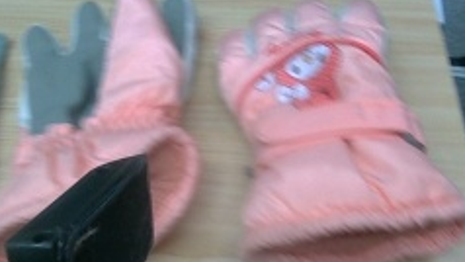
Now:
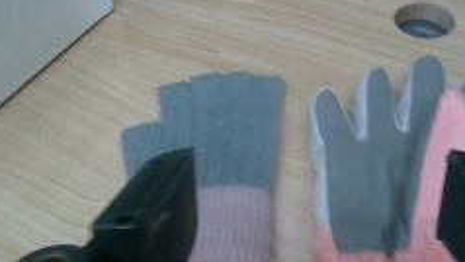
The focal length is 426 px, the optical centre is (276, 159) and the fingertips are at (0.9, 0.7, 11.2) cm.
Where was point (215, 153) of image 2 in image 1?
out of view
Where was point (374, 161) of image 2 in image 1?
[73, 65]
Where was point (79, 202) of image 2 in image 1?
out of view
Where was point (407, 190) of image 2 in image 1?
[98, 77]
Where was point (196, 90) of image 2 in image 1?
out of view
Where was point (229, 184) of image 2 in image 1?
out of view
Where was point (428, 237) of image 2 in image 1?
[112, 101]
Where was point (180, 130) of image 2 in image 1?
out of view
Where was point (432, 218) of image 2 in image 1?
[116, 88]
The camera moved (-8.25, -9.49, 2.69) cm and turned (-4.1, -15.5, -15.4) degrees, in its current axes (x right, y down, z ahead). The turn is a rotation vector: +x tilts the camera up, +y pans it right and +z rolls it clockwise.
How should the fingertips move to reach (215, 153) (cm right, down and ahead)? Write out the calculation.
Match in image 1: out of view, so can't triangulate
Estimated depth ~ 27.0 cm
Right of the camera = (x - centre x) * depth / focal length = (215 - 276) * 27.0 / 426 = -3.9 cm
Down from the camera = (y - centre y) * depth / focal length = (153 - 159) * 27.0 / 426 = -0.4 cm
From the fingertips = (right, down, depth) - fingertips = (-3.9, -0.4, 27.0) - (0.9, 0.7, 11.2) = (-4.8, -1.1, 15.8) cm
Between the fingers? no
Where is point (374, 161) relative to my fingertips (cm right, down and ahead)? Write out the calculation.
Match in image 1: (73, 65)
Lens distortion: small
Without the rotation = (73, 65) rotated by (4.1, 15.5, 15.4) degrees = (230, 8)
Disparity in y = 8 - 161 = -153 px
Pixels from centre = 8 - 159 = -151 px
Depth = (focal length * move down - pixels from centre * move ahead) / disparity = (426 * (-9.49) - (-151) * 2.69) / (-153) = (-4042.74 - (-406.19)) / (-153) = -3636.55 / (-153) = 23.8 cm
Right of the camera = (x - centre x) * depth / focal length = (374 - 276) * 23.8 / 426 = 5.5 cm
Down from the camera = (y - centre y) * depth / focal length = (161 - 159) * 23.8 / 426 = 0.1 cm
From the fingertips = (right, down, depth) - fingertips = (5.5, 0.1, 23.8) - (0.9, 0.7, 11.2) = (4.6, -0.6, 12.6) cm
Between the fingers? no
